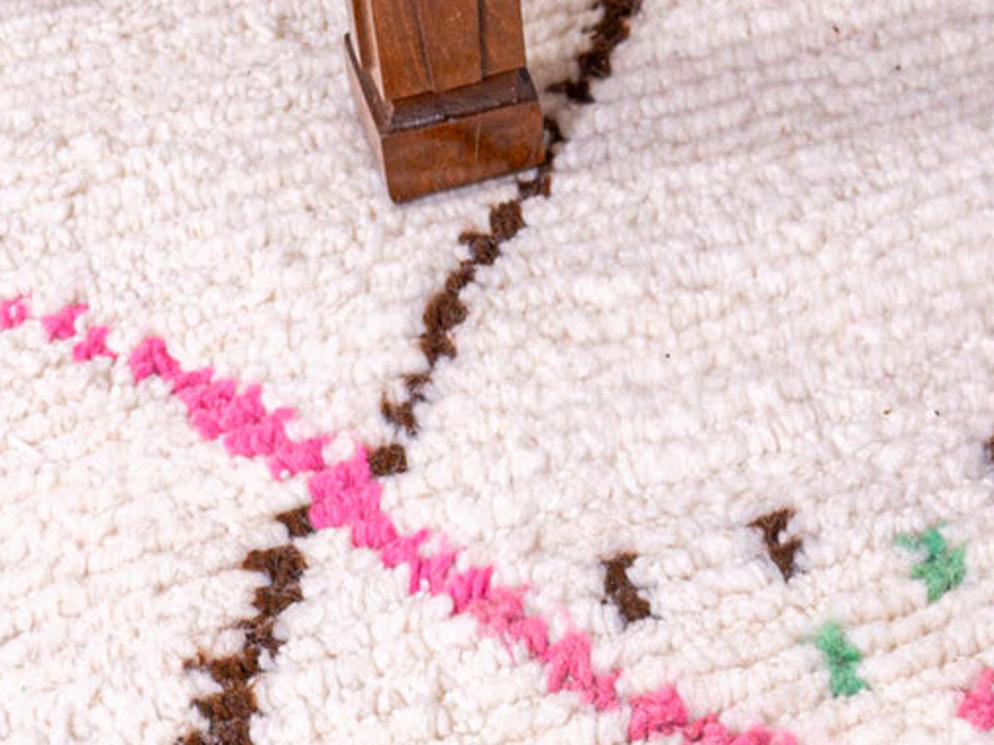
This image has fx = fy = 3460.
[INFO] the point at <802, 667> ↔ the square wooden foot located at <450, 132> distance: 1.2 feet
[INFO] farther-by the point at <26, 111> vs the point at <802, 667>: 0.8 feet
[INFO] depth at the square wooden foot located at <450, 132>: 5.9 feet
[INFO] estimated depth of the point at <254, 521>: 5.6 feet
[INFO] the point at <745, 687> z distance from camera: 5.3 feet
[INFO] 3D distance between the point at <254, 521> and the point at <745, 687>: 0.9 feet
